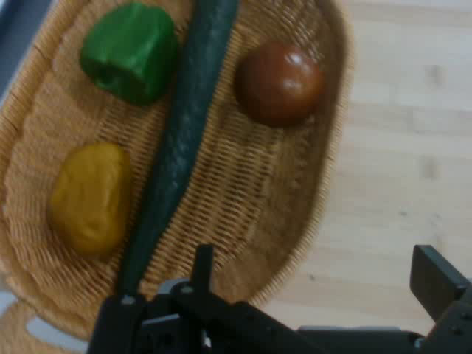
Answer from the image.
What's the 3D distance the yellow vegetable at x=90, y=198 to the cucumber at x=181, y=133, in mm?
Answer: 91
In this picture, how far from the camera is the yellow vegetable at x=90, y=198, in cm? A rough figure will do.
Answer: 36
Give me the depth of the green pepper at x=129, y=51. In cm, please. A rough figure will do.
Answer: 39
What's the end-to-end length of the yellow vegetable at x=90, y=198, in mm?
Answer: 95
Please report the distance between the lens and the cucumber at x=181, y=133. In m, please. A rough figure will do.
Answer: 0.38
